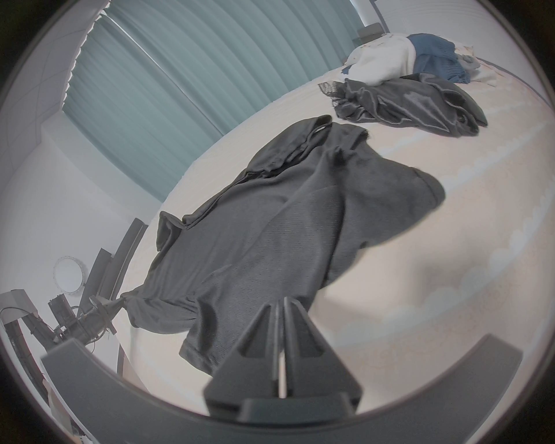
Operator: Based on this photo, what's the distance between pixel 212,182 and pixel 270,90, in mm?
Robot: 1234mm or so.
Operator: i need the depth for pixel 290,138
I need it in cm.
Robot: 21.2cm, roughly.
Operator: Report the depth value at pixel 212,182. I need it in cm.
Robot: 40.9cm.
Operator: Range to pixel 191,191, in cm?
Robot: 52.8cm or so.
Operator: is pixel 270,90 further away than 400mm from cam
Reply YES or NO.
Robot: YES
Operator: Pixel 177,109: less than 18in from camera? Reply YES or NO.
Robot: NO
